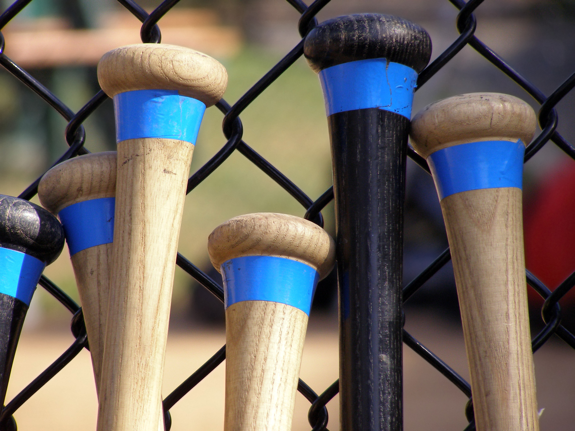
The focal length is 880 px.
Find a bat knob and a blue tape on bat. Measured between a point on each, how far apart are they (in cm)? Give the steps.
Bat knob: pixel (162, 71), depth ≈ 34.0 cm
Blue tape on bat: pixel (269, 281), depth ≈ 34.1 cm
Offset in the image plane ≈ 9.1 cm
Depth offset = 34.1 - 34.0 = 0.1 cm
Total distance = √(offset in the image plane² + depth offset²) = √(9.1² + 0.1²) = 9.1 cm
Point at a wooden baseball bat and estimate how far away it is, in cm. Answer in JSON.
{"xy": [86, 233], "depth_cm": 36.4}
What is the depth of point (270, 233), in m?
0.334
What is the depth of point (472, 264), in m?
0.350
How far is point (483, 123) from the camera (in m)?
0.348
